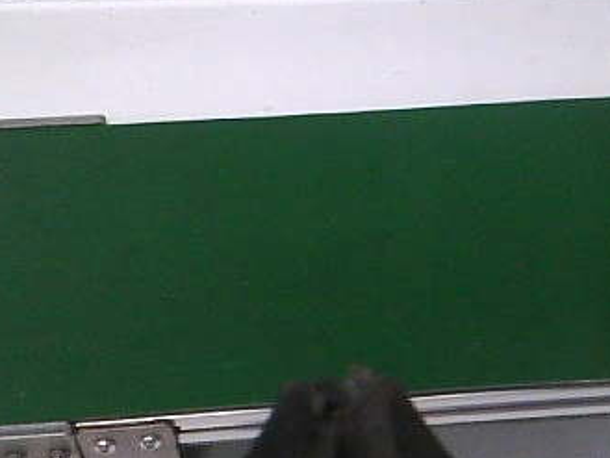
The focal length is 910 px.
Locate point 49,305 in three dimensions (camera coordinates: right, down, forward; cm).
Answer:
(-9.8, 2.9, 35.5)

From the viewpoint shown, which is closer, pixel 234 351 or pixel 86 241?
pixel 234 351

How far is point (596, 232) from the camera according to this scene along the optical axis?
0.375 metres

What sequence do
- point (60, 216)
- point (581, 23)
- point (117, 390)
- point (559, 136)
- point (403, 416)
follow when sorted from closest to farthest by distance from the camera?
point (403, 416) → point (117, 390) → point (60, 216) → point (559, 136) → point (581, 23)

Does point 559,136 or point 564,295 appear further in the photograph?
point 559,136

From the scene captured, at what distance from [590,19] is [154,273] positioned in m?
0.349

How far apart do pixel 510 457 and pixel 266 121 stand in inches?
7.24

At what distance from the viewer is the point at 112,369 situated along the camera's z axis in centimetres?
33.5

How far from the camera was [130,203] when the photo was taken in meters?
0.390

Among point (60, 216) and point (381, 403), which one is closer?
point (381, 403)

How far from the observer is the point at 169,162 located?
405 mm

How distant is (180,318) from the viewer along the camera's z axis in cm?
35.0

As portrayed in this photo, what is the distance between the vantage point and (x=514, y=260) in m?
0.367

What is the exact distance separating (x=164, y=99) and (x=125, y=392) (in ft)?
0.799

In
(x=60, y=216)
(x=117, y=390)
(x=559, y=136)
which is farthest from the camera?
(x=559, y=136)

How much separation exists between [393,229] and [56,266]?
137mm

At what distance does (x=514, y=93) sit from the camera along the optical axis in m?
0.530

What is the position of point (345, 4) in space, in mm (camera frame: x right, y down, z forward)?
(26, -144, 587)

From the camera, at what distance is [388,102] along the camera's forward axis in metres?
0.528

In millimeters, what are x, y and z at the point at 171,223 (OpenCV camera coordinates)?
(-55, -2, 382)

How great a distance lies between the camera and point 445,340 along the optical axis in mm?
342

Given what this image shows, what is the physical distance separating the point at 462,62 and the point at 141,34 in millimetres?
198

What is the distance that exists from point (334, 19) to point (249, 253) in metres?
0.254
